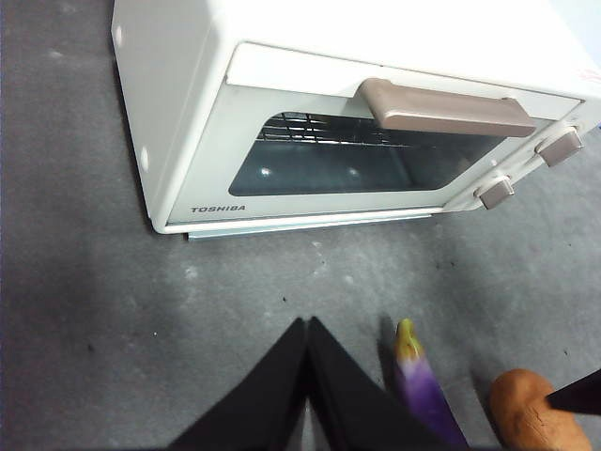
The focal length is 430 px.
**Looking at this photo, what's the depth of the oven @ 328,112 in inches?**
Somewhere near 9.7 in.

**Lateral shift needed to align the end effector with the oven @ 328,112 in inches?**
Around 0.4 in right.

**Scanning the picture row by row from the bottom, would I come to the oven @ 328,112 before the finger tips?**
No.

